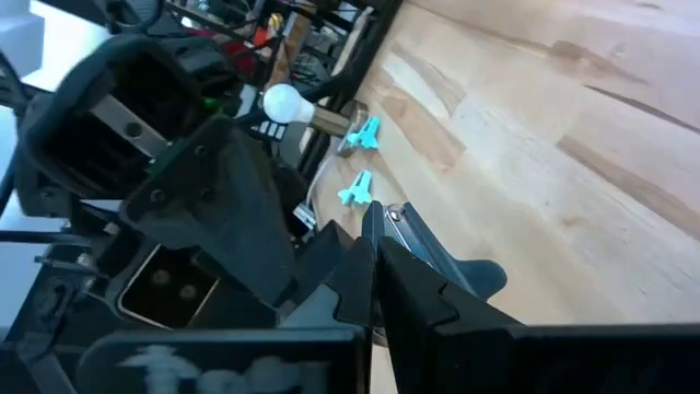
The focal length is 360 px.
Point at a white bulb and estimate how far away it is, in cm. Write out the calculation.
Location: (288, 108)
Edge pixels: (263, 103), (311, 103)
Apparent span = 311 - 263 = 48 px
Physical span ≈ 7.2 cm
Depth = focal length · physical span / apparent span = 360 · 7.2 / 48 = 54.0 cm
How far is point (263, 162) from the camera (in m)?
0.15
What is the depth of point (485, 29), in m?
0.36
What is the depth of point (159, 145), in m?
0.14
